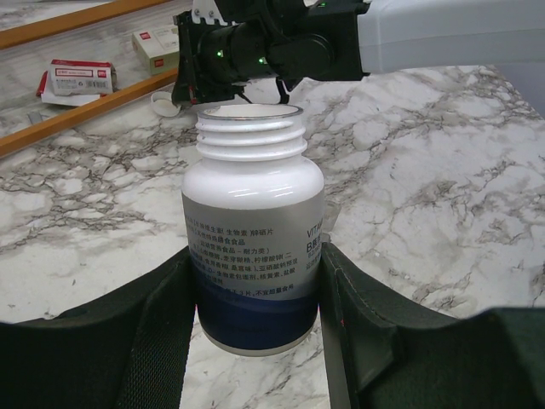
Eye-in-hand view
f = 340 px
In the real world, how wide is the white pill bottle, in centimetres? 4.6
Longest side of the white pill bottle — how long, in centimetres? 9.0
Figure out whether the white pill bottle or the strip located at x=27, y=136 is nearer the camera. white pill bottle
